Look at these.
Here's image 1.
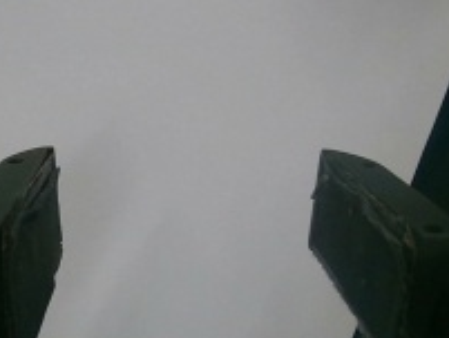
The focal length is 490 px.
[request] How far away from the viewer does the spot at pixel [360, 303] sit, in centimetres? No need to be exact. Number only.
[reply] 10
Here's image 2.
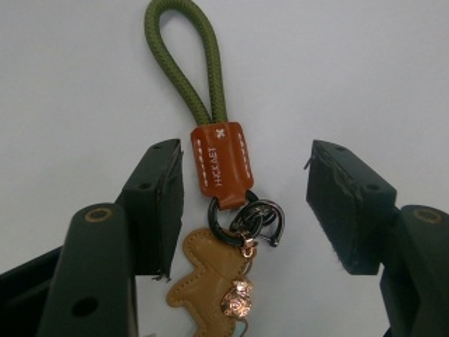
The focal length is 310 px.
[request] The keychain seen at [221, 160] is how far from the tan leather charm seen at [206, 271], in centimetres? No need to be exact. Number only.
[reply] 5
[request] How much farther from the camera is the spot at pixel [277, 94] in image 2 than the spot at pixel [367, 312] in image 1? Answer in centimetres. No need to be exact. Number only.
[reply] 7
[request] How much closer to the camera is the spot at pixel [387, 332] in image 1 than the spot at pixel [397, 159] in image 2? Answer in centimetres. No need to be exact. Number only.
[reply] 8
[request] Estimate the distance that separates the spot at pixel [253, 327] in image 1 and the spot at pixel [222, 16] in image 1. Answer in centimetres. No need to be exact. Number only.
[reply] 16
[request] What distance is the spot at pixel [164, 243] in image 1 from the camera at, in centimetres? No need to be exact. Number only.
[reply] 20
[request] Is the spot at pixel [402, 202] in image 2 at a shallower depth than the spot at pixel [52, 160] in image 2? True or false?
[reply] false
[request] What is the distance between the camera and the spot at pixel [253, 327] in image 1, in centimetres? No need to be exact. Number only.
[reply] 20
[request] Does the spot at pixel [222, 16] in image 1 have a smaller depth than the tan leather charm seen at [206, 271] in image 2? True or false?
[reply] false
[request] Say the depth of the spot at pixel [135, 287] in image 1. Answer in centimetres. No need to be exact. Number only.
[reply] 19
